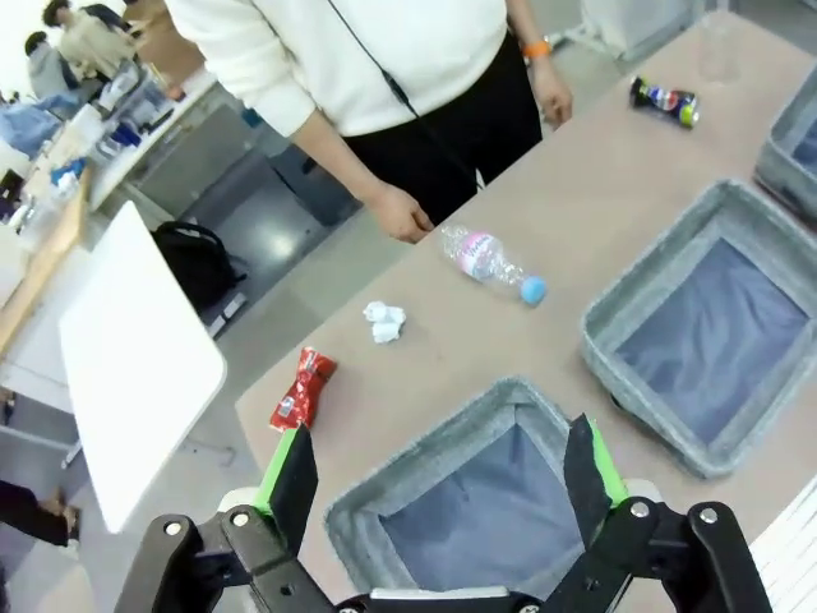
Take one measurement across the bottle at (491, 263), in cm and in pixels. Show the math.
Actual size: about 5.1 cm
Edge pixels: (477, 280), (503, 250)
Size in pixels = sqrt((503 - 477)^2 + (280 - 250)^2) = 40 px
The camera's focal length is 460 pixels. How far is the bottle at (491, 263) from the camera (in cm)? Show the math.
Distance from the camera = focal length * actual size / size in pixels = 460 * 5.1 / 40 = 58.6 cm
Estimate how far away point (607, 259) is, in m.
0.56
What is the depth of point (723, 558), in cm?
7.0
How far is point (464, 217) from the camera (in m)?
0.68
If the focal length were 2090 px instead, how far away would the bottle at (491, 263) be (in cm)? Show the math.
Distance from the camera = focal length * actual size / size in pixels = 2090 * 5.1 / 40 = 266.5 cm
